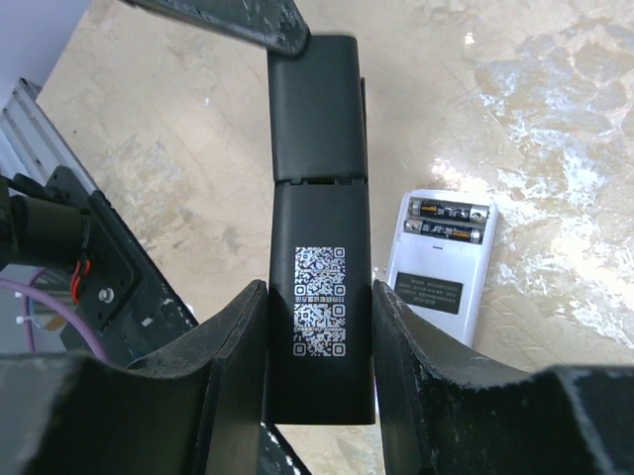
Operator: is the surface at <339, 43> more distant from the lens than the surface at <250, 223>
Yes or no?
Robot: no
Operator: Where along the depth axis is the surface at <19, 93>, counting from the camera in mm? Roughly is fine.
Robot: 523mm
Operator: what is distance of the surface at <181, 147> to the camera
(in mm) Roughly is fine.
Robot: 356mm
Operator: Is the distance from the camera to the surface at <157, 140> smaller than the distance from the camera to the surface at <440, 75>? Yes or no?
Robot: no
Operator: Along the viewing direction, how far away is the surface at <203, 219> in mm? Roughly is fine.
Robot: 329mm
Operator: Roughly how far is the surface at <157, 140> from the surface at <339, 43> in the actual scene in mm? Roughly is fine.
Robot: 271mm
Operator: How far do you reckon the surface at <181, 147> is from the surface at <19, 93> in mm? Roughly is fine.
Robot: 349mm
